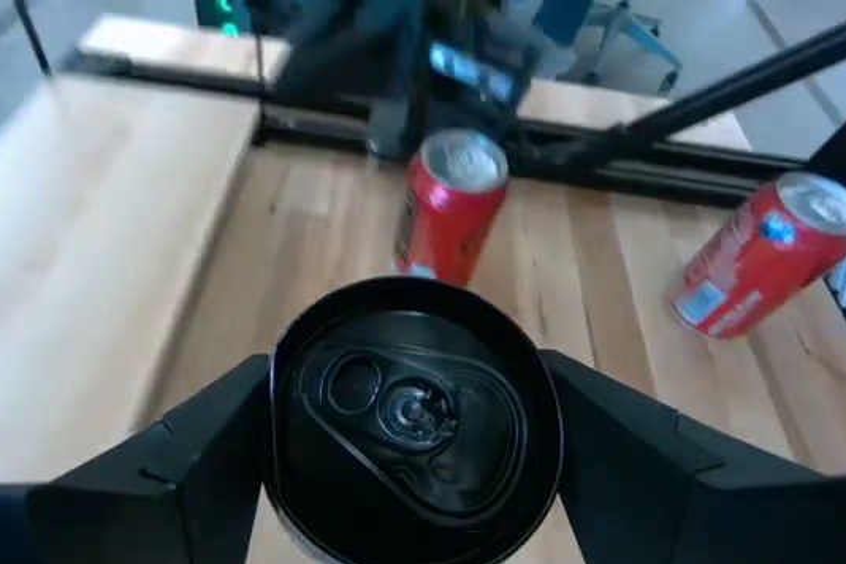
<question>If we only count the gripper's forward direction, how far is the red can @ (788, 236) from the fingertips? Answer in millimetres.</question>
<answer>223mm</answer>
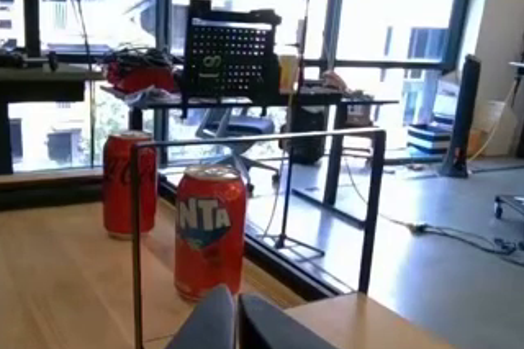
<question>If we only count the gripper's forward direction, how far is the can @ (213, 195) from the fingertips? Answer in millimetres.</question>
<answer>352mm</answer>
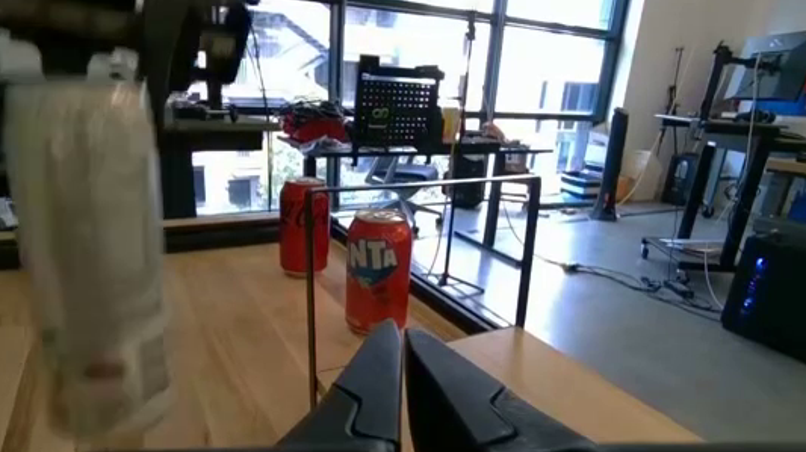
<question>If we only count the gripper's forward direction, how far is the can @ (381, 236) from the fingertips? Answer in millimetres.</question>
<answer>353mm</answer>
